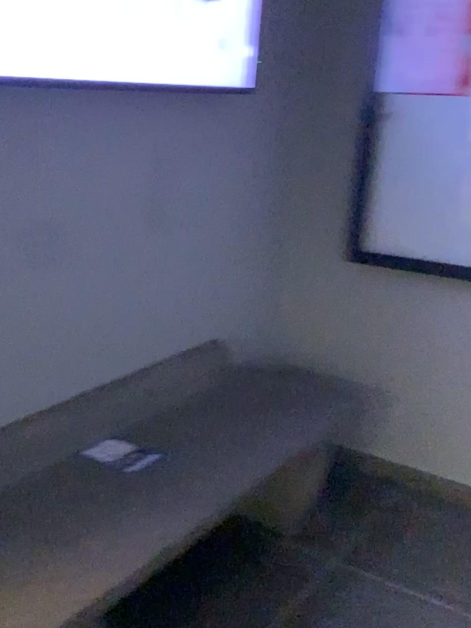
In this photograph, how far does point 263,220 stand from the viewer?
3134mm

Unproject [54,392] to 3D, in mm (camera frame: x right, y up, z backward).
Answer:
(-533, -232, -2257)

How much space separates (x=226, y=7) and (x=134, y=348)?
1.16 meters

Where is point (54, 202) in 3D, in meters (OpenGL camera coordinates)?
(-0.50, 0.31, -2.12)

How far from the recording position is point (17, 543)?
178 centimetres

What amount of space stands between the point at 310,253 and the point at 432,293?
510 millimetres

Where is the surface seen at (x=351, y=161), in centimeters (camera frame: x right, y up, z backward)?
(44, 58, -298)

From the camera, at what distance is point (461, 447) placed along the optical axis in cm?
299

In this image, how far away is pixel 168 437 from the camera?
2.40m

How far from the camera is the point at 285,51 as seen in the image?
118 inches

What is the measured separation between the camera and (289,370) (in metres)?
3.25

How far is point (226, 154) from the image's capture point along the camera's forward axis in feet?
9.34

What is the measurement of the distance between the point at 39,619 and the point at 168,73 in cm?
156

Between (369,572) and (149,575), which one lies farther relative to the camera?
(369,572)

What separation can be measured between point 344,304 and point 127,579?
1.69m

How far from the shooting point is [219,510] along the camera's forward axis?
2077 mm

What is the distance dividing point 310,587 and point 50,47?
1.75 meters

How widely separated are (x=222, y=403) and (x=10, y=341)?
87 centimetres

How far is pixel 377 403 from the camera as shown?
3.15 metres
